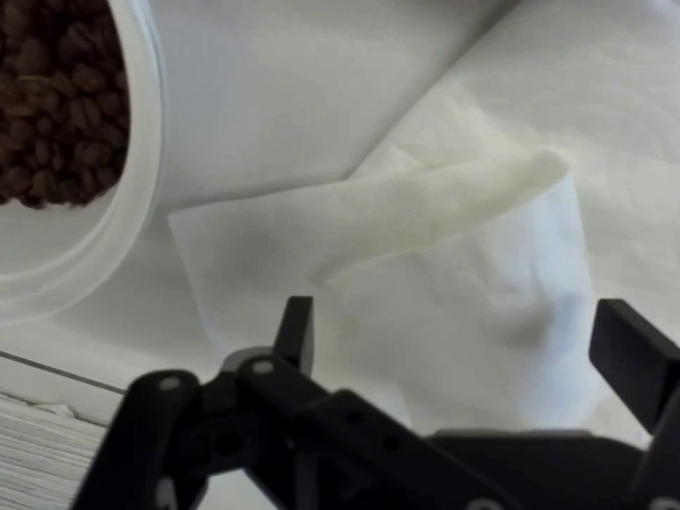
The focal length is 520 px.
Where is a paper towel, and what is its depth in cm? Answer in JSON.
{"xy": [432, 256], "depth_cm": 15.7}
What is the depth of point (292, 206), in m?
0.18
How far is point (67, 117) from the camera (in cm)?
16.2
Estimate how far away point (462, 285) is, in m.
0.16
